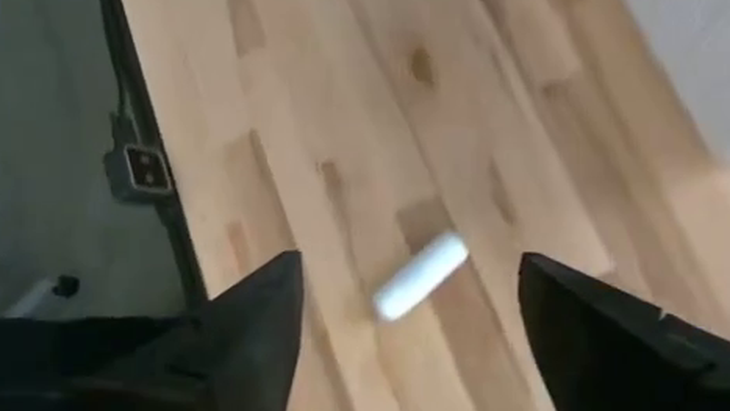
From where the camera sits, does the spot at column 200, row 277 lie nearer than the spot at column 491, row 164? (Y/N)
N.
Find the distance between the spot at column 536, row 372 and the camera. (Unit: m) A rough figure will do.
Seen from the camera, the spot at column 536, row 372 lies at a depth of 0.37 metres.
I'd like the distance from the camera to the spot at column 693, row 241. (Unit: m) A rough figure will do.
As far as I can tell, the spot at column 693, row 241 is 0.34 metres from the camera.
